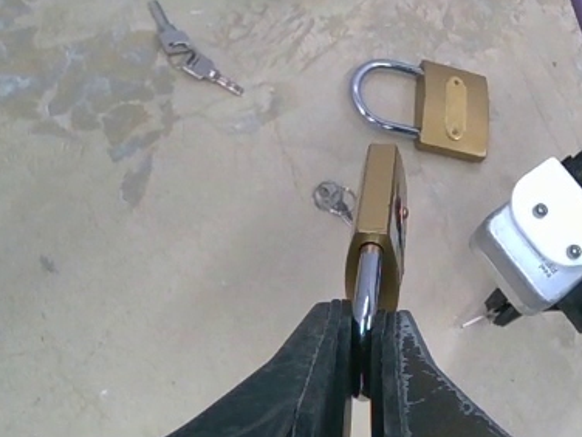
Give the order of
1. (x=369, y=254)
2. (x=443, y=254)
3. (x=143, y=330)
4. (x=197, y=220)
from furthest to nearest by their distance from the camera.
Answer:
1. (x=443, y=254)
2. (x=197, y=220)
3. (x=143, y=330)
4. (x=369, y=254)

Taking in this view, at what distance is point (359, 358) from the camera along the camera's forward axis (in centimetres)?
10.5

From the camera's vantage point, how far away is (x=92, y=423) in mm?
356

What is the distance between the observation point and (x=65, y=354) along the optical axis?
36.4 cm

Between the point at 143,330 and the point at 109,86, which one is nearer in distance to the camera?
the point at 143,330

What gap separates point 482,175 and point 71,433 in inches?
11.68

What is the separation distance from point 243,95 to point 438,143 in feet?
0.433

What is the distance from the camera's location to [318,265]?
41.0 centimetres

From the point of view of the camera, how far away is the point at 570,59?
514 mm

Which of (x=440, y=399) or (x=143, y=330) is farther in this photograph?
(x=143, y=330)

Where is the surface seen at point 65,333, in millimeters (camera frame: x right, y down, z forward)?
(-114, 59, 367)

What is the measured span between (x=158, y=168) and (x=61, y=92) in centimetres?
7.0

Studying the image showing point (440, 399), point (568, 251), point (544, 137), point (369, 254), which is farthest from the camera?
point (544, 137)

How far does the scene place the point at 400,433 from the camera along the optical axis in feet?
0.253

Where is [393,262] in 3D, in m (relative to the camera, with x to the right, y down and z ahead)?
(0.023, 0.010, 0.144)

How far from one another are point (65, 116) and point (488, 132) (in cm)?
26.9

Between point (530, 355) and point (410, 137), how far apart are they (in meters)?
0.167

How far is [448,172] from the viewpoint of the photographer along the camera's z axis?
1.484 feet

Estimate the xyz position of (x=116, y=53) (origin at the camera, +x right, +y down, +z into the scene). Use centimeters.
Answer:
(-10.4, -10.1, 42.6)

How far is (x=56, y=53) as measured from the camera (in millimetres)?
418

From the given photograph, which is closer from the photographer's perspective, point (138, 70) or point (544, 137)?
point (138, 70)

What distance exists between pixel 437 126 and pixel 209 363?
0.212 metres

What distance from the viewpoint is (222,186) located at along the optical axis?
1.355ft
